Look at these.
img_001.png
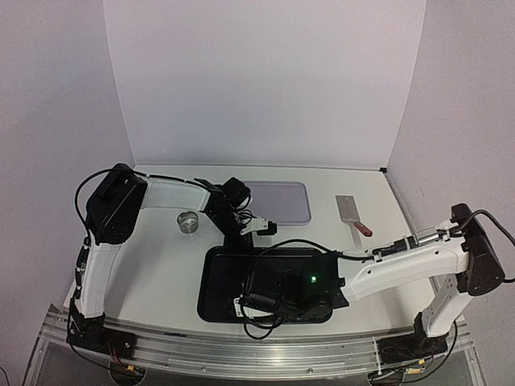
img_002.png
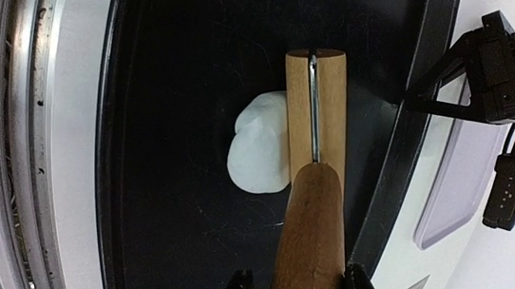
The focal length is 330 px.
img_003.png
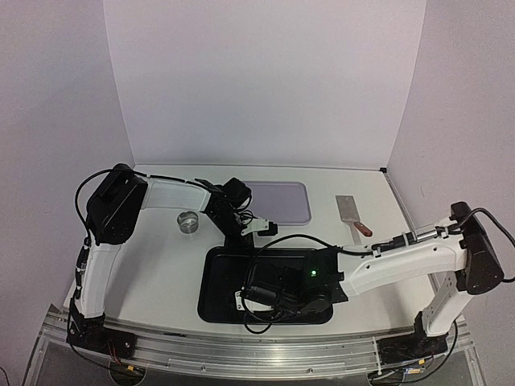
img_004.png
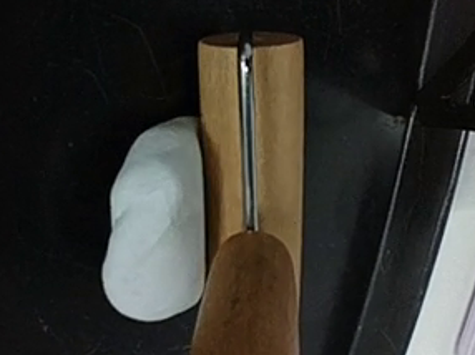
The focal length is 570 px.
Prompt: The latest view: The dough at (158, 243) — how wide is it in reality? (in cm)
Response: 2.7 cm

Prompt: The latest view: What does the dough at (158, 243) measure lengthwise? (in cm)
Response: 5.9 cm

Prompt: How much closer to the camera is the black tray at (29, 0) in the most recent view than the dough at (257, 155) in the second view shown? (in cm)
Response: 2.7 cm

